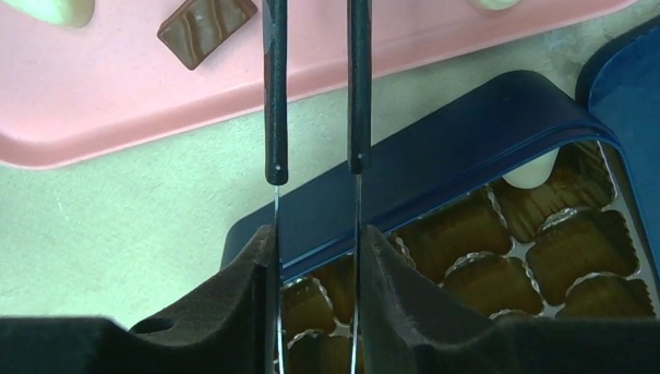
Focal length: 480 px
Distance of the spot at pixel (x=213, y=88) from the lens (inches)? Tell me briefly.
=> Its depth is about 8.0in.
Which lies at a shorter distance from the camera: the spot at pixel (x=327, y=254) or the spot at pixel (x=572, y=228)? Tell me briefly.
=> the spot at pixel (x=327, y=254)
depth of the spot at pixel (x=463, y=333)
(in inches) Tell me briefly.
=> Roughly 2.7in.
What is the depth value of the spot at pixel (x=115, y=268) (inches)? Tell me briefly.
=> Roughly 10.3in.
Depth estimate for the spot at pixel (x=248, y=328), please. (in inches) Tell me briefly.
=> 3.0in from the camera.
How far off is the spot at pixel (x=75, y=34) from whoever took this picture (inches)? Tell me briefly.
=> Roughly 7.4in.
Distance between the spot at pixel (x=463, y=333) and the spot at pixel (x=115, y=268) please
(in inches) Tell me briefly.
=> Roughly 9.3in.
